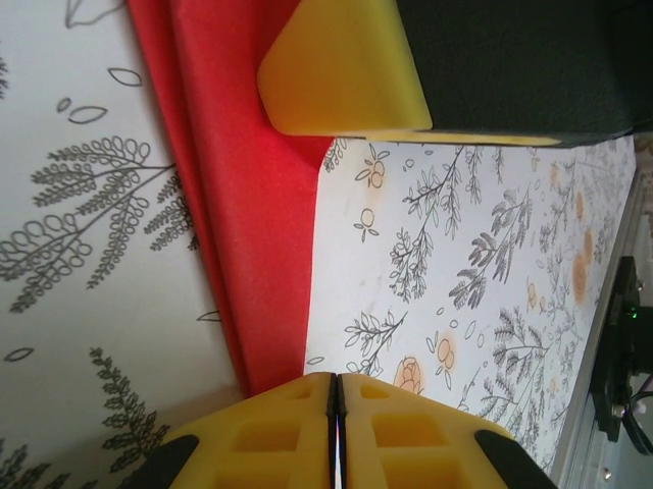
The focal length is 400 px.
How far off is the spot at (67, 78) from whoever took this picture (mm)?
Estimated at 64 millimeters.
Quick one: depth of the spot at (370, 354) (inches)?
About 4.6 inches.
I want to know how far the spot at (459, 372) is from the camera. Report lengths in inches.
6.2 inches from the camera.
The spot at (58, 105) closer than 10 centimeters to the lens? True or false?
true
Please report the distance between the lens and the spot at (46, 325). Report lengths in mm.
Maybe 61 millimeters.
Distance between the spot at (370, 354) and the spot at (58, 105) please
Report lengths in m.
Best guess: 0.096 meters.
